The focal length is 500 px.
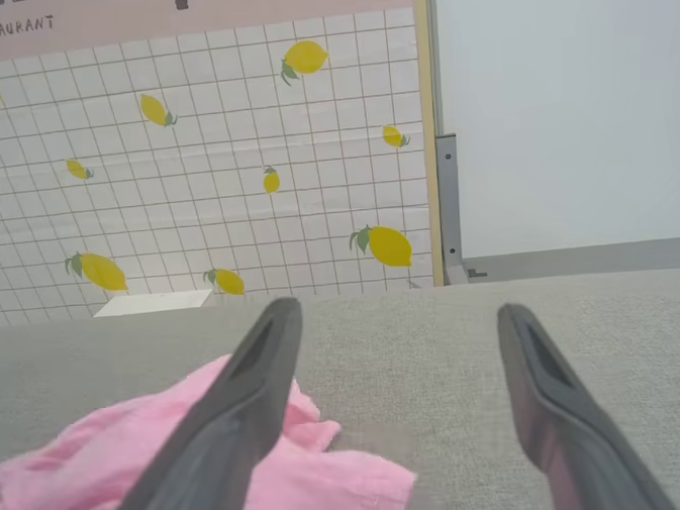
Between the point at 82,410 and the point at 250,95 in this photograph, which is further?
the point at 250,95

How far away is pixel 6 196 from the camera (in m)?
1.001

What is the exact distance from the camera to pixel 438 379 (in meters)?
0.326

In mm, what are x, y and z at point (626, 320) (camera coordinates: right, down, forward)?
(220, 50, 363)

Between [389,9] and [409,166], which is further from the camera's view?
[409,166]

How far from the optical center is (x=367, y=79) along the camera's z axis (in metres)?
0.844

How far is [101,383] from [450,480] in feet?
0.882

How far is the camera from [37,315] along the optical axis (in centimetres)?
111.5

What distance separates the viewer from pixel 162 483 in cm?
6.6

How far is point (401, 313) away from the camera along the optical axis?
1.385 ft

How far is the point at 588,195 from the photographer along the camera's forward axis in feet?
3.395

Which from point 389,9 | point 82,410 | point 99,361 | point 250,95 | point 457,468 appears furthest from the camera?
point 250,95

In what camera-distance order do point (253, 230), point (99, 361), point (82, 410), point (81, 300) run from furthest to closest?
point (81, 300) → point (253, 230) → point (99, 361) → point (82, 410)

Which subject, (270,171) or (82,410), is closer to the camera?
(82,410)

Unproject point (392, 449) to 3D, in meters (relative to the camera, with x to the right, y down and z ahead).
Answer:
(0.030, 0.109, 0.275)

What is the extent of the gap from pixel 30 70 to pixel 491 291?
877mm

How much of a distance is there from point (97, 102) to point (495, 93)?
28.86 inches

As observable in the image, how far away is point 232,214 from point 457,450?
772 mm

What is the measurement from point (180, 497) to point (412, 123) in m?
0.853

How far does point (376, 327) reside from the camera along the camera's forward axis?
1.329 feet

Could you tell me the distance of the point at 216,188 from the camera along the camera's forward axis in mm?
952

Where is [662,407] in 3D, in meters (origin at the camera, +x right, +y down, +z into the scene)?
(0.189, 0.089, 0.274)

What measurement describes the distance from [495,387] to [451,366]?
37 millimetres
